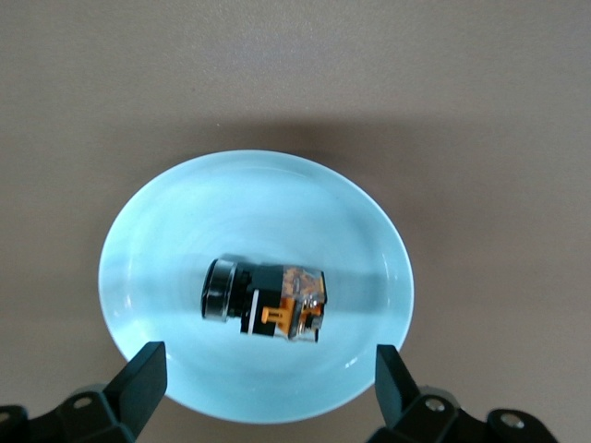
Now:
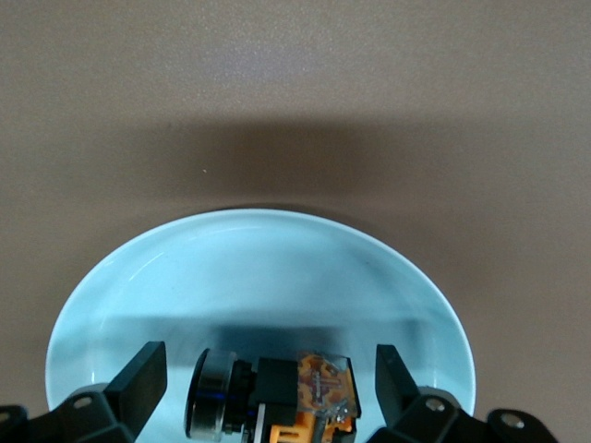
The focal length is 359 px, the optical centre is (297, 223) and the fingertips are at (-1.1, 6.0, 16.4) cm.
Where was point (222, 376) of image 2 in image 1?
[227, 275]
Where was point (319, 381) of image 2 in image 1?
[299, 283]
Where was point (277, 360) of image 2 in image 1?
[268, 267]
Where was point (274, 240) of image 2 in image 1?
[271, 177]
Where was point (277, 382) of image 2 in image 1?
[267, 279]
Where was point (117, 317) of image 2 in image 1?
[149, 237]
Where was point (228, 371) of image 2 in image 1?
[232, 272]
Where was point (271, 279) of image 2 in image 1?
[266, 208]
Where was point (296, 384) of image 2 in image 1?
[282, 282]
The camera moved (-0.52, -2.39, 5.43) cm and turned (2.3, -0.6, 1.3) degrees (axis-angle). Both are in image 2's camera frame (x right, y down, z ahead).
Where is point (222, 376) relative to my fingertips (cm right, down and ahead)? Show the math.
In image 1: (227, 275)
Lens distortion: small
Corrected for the turn = (227, 275) rotated by (-2.3, 0.6, -1.3) degrees = (232, 291)
Shift in y = 291 − 376 = -85 px
Pixels from centre = 291 − 223 = 68 px
Depth = (focal length × move down − pixels from centre × move ahead) / shift = (359 × (-2.39) − 68 × 5.43) / (-85) = (-858.01 − 369.24) / (-85) = -1227.25 / (-85) = 14.4 cm
Right of the camera = (x − centre x) × depth / focal length = (222 − 297) × 14.4 / 359 = -3.0 cm
Down from the camera = (y − centre y) × depth / focal length = (376 − 223) × 14.4 / 359 = 6.1 cm
Offset = (right, down, depth) − fingertips = (-3.0, 6.1, 14.4) − (-1.1, 6.0, 16.4) = (-1.9, 0.1, -2.0) cm
Between the fingers? maybe
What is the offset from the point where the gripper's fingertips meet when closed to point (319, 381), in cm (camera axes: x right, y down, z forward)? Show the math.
In image 1: (299, 283)
Lens distortion: small
Corrected for the turn = (299, 283) rotated by (-2.3, 0.6, -1.3) degrees = (304, 298)
Shift in y = 298 − 381 = -83 px
Pixels from centre = 298 − 223 = 75 px
Depth = (focal length × move down − pixels from centre × move ahead) / shift = (359 × (-2.39) − 75 × 5.43) / (-83) = (-858.01 − 407.25) / (-83) = -1265.26 / (-83) = 15.2 cm
Right of the camera = (x − centre x) × depth / focal length = (319 − 297) × 15.2 / 359 = 0.9 cm
Down from the camera = (y − centre y) × depth / focal length = (381 − 223) × 15.2 / 359 = 6.7 cm
Offset = (right, down, depth) − fingertips = (0.9, 6.7, 15.2) − (-1.1, 6.0, 16.4) = (2.0, 0.7, -1.2) cm
Between the fingers? maybe
